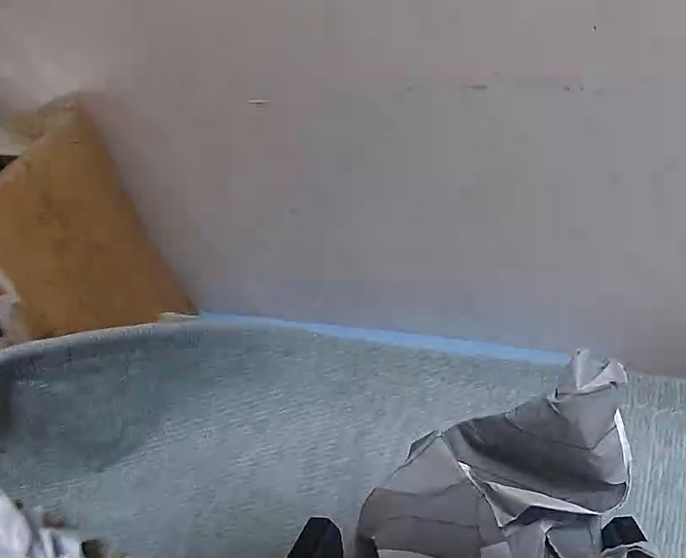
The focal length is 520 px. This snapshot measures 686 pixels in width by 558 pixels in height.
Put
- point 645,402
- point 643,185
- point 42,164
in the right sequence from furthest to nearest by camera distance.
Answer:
point 42,164
point 645,402
point 643,185

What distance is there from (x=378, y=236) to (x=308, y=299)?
0.041m

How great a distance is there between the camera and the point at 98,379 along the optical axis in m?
0.163

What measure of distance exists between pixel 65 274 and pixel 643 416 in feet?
0.616

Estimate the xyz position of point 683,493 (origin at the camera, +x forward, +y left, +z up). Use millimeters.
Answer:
(108, -89, -54)

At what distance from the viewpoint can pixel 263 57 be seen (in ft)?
0.411

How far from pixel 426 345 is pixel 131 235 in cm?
11.6

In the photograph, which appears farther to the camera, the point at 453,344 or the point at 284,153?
the point at 453,344

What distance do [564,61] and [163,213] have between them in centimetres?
13.5

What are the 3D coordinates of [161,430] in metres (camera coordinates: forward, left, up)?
(0.178, 0.069, -0.051)

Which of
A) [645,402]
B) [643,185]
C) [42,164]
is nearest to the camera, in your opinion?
[643,185]

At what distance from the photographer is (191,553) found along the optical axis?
0.143 metres

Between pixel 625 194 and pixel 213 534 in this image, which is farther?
pixel 213 534

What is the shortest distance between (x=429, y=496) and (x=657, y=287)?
8.1 cm

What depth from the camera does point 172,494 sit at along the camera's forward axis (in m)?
0.161

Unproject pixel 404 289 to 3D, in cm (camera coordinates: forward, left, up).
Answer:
(15.6, -1.8, -0.3)

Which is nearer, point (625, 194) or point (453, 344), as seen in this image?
point (625, 194)

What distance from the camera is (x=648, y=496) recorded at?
111mm

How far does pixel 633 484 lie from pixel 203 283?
0.159 metres

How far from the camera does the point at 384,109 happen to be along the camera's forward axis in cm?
12.2

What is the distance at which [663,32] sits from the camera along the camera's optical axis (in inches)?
3.21

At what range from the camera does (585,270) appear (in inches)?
4.92

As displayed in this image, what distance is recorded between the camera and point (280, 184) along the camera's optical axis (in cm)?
14.9
